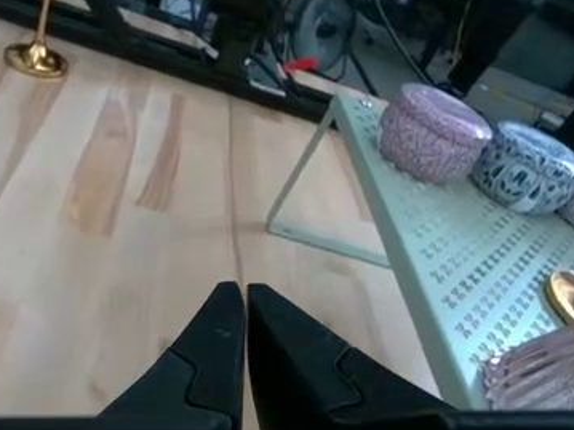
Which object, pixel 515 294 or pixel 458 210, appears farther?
pixel 458 210

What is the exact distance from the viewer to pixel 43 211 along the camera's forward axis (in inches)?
13.94

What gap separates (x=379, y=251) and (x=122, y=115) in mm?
285

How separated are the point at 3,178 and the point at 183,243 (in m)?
0.14

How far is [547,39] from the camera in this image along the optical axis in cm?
450.7

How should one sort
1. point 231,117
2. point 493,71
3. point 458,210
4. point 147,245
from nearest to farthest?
1. point 458,210
2. point 147,245
3. point 231,117
4. point 493,71

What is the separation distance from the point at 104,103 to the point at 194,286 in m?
0.25

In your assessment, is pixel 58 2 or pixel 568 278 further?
pixel 58 2

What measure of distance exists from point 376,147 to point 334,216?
19.0 cm

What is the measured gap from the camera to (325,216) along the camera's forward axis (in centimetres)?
51.7

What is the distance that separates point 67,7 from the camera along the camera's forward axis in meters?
0.61

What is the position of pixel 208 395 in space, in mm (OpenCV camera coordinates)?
(-9, 22, 61)

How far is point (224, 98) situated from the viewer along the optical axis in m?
0.63

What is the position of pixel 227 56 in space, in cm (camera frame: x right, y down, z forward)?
(-7.4, -19.5, 63.6)

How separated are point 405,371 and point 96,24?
516mm

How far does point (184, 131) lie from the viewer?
20.93 inches

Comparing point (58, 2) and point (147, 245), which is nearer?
point (147, 245)

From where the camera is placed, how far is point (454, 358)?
209 mm

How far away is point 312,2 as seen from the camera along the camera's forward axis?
318.5 cm

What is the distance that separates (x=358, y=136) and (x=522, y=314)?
0.480 feet

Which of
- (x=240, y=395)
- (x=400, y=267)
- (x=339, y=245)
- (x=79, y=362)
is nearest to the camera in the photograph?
(x=240, y=395)

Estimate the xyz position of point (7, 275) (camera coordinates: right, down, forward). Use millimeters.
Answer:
(-174, 38, 299)

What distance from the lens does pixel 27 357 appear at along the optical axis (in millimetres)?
266
